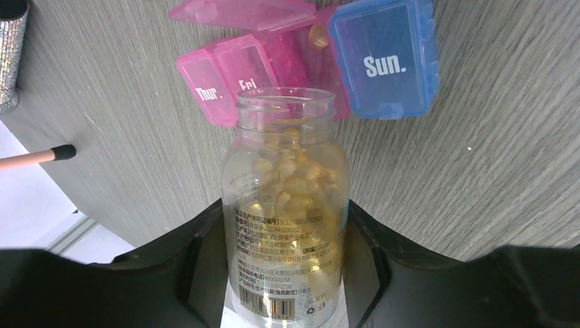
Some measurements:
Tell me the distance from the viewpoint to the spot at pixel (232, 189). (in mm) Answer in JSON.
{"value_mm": 102}
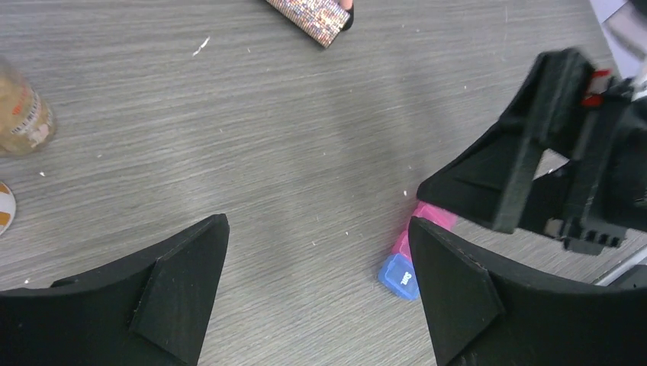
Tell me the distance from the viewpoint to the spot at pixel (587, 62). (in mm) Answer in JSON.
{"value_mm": 169}
